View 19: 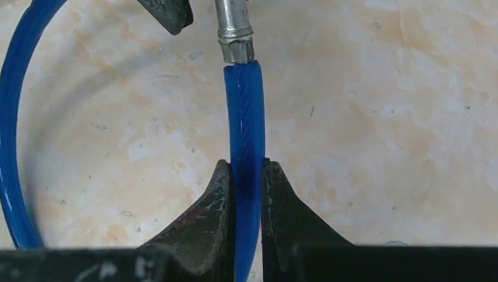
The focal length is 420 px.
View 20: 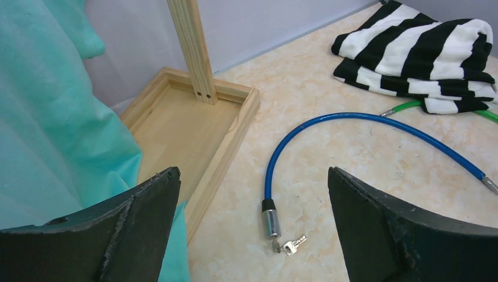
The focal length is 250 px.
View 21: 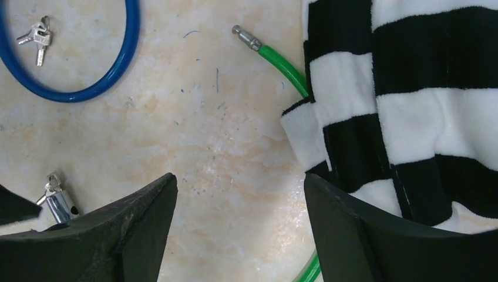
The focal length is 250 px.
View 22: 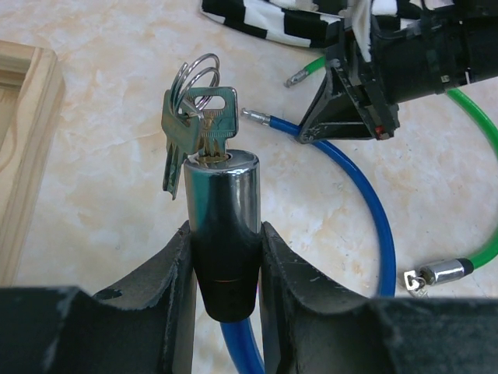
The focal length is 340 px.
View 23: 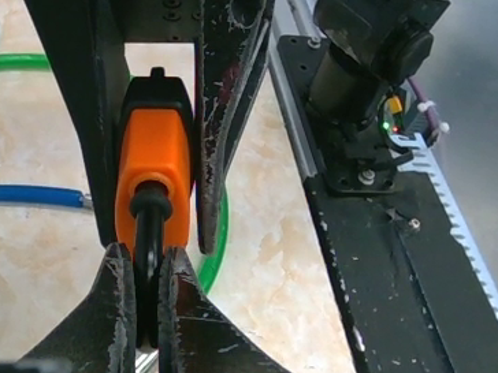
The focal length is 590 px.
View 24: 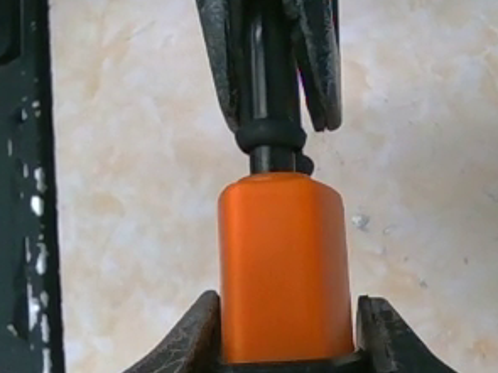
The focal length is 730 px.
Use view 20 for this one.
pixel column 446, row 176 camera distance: 44 centimetres.
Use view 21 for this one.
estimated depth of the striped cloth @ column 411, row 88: 19 centimetres.
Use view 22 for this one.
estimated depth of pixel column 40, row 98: 26 centimetres.
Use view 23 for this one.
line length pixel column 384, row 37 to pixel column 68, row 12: 34 centimetres.
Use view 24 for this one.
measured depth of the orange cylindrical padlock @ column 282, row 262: 10 centimetres.
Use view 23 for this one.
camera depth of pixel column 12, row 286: 37 centimetres.
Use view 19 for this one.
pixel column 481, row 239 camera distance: 27 centimetres.
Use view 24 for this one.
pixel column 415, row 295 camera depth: 33 centimetres.
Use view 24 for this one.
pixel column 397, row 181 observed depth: 36 centimetres.
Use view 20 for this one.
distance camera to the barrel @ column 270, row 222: 39 centimetres.
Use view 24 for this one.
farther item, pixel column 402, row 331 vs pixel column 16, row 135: Pixel column 16, row 135.
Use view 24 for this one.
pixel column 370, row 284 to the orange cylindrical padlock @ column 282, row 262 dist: 25 centimetres.
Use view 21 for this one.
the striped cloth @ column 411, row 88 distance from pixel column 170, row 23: 23 centimetres.
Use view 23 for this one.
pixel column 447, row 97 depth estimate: 63 centimetres.
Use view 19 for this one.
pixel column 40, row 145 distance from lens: 28 centimetres.
